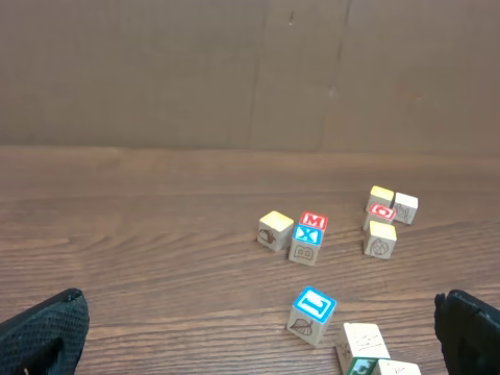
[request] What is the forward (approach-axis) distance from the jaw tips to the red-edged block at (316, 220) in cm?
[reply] 27.1
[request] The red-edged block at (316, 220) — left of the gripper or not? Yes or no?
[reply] No.
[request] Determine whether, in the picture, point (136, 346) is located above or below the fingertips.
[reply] Below.
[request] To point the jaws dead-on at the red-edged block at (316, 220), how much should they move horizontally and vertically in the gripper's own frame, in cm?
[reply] right 6.8, then down 13.7
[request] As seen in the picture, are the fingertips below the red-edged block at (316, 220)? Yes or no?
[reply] Yes.
